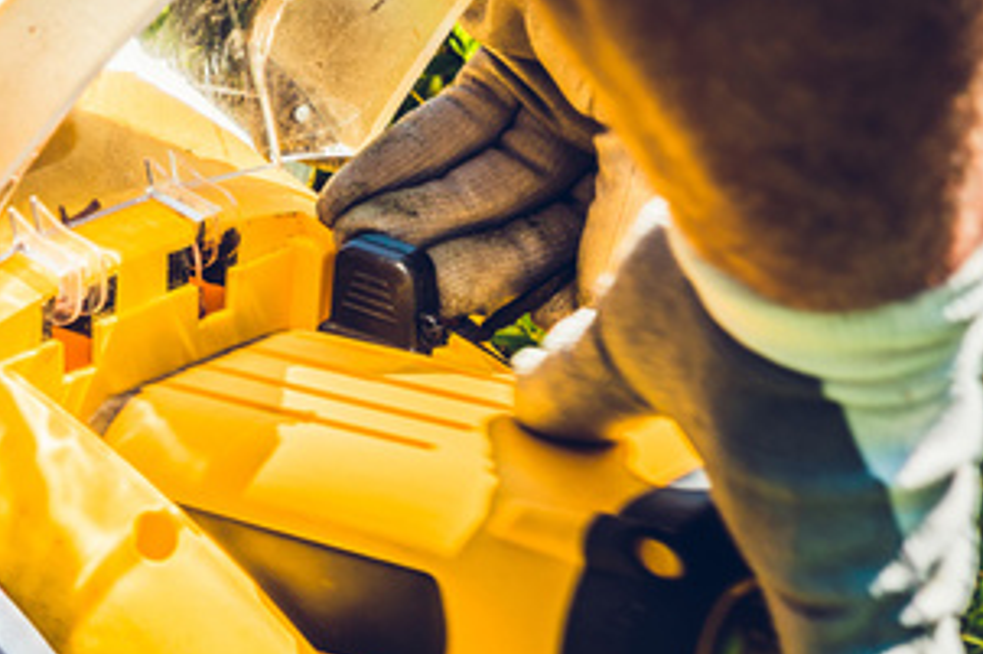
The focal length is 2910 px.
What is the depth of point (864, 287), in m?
0.598
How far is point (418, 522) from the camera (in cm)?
73.9
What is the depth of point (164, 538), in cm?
73.9
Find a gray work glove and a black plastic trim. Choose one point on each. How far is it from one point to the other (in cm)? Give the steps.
Gray work glove: pixel (838, 580), depth ≈ 63.5 cm
Black plastic trim: pixel (343, 597), depth ≈ 75.6 cm
Gap across the image ≈ 10.5 cm
Depth gap = 75.6 - 63.5 = 12.1 cm
Total distance = √(gap across the image² + depth gap²) = √(10.5² + 12.1²) = 16.0 cm
